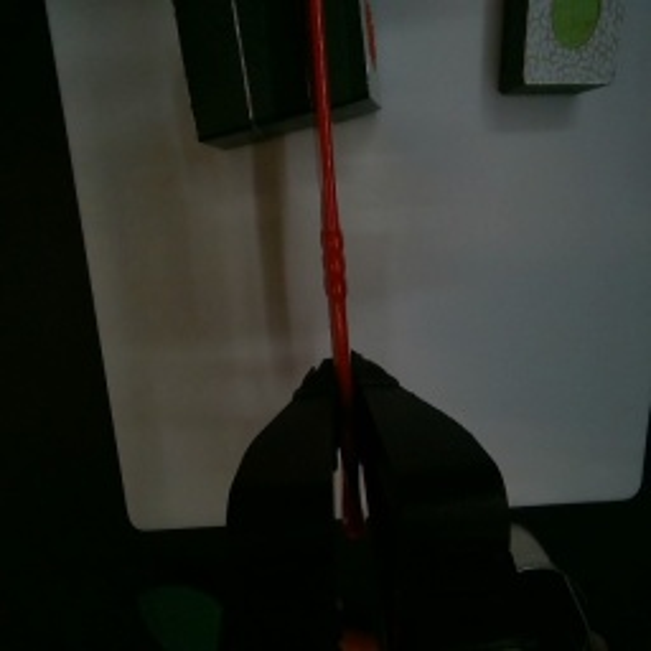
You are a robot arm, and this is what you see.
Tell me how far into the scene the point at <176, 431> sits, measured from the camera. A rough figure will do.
20 cm

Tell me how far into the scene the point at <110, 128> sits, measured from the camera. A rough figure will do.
17 cm

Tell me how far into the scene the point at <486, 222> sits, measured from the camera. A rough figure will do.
18 cm

